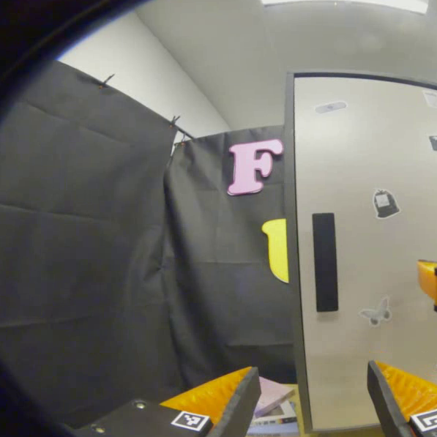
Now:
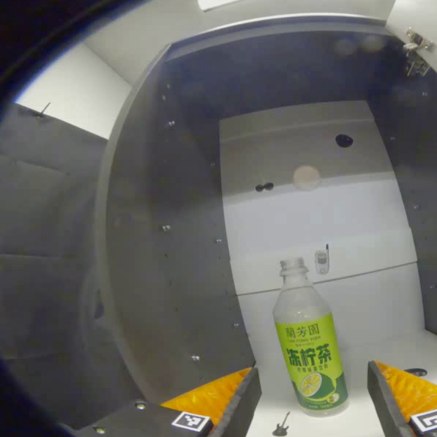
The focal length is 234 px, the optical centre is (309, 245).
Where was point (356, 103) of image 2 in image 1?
hidden
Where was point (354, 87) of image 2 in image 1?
hidden
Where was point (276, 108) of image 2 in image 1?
hidden
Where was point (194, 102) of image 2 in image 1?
hidden
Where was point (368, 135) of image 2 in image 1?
hidden
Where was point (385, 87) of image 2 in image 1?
hidden
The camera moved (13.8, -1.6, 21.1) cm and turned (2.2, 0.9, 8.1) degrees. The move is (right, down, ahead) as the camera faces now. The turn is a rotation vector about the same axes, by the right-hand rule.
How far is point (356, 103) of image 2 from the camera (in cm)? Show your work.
Same point in image 1: hidden, so can't triangulate
Depth by eye ≈ 48.6 cm
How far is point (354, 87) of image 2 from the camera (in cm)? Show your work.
Same point in image 1: hidden, so can't triangulate
Depth by eye ≈ 41.7 cm
